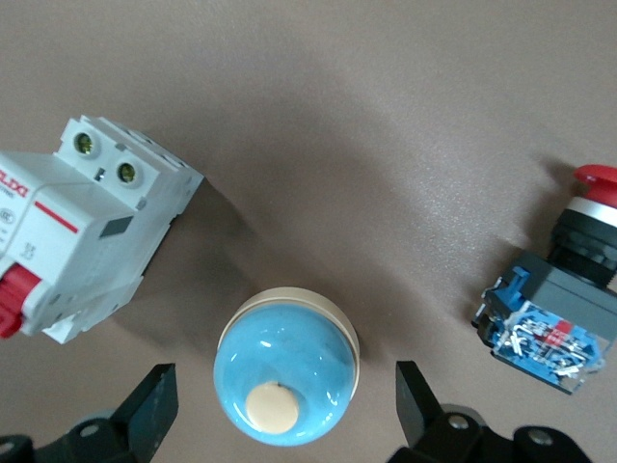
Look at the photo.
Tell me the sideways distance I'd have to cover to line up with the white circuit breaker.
left: 5.5 cm
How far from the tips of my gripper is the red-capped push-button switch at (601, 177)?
14.0 cm
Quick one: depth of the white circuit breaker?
10.9 cm
